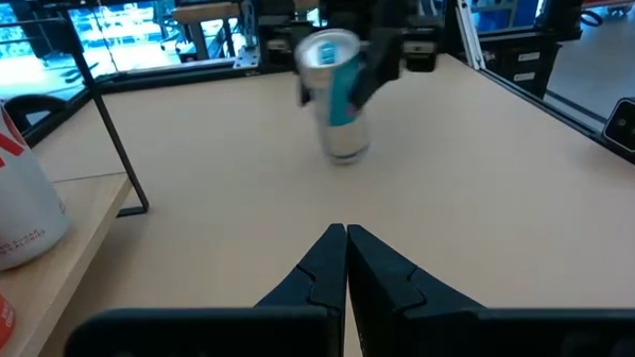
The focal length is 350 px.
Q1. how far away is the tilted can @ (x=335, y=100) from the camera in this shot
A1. 31.4 centimeters

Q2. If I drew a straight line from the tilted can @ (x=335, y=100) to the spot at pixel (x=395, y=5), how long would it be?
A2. 10.1 centimeters

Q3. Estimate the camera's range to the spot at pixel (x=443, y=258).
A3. 28.0 centimeters

